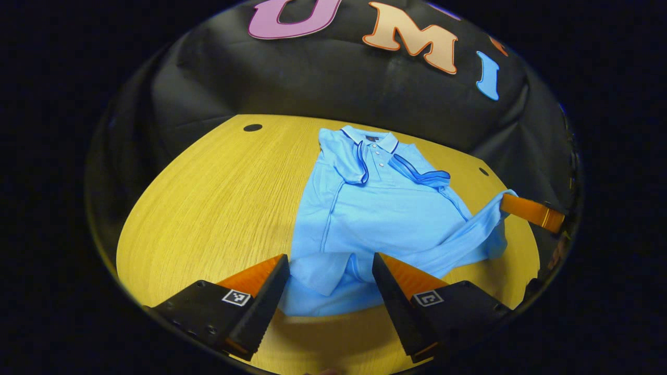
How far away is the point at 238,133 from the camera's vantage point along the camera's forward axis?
0.350 metres

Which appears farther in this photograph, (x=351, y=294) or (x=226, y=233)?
(x=226, y=233)

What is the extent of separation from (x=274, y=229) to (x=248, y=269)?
80mm

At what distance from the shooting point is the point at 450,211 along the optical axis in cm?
24.1

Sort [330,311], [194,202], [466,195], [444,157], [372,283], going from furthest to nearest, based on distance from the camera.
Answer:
[444,157], [466,195], [194,202], [372,283], [330,311]

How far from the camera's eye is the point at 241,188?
0.730 feet

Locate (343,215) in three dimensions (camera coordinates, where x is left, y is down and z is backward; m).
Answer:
(-0.012, 0.034, -0.214)

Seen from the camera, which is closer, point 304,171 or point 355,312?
point 355,312

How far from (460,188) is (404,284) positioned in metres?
0.369

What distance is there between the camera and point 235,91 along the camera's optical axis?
0.382m

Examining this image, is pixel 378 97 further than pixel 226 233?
Yes

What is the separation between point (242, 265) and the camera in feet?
0.472

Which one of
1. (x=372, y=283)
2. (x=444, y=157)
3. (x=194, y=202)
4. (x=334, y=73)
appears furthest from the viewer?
(x=444, y=157)

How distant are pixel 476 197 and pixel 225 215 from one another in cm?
52.5

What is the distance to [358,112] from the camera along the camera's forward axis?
461 mm

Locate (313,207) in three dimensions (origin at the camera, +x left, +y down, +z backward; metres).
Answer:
(0.026, 0.023, -0.218)

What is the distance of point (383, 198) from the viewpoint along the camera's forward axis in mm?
247

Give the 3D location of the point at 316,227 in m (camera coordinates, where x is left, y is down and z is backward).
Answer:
(0.021, 0.048, -0.195)

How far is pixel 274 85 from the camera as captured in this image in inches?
15.31

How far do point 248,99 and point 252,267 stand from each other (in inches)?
22.02

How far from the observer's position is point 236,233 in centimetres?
17.1

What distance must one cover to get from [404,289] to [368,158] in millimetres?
286

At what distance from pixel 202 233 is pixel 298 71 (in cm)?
50.7
